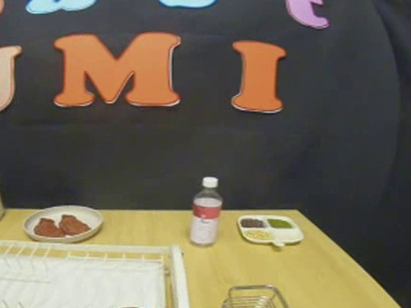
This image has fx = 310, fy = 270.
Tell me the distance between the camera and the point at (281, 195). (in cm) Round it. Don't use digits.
Ninety-five centimetres.
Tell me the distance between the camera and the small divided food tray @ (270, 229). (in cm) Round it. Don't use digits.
Seventy-seven centimetres.
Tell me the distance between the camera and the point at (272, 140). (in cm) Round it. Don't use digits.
Ninety centimetres.
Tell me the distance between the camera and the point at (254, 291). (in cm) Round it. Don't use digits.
Forty-three centimetres.
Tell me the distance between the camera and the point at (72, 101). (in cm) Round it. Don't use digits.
Seventy-nine centimetres.
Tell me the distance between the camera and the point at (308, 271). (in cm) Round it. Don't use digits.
Fifty-nine centimetres.
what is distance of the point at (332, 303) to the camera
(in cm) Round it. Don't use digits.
Forty-seven centimetres.
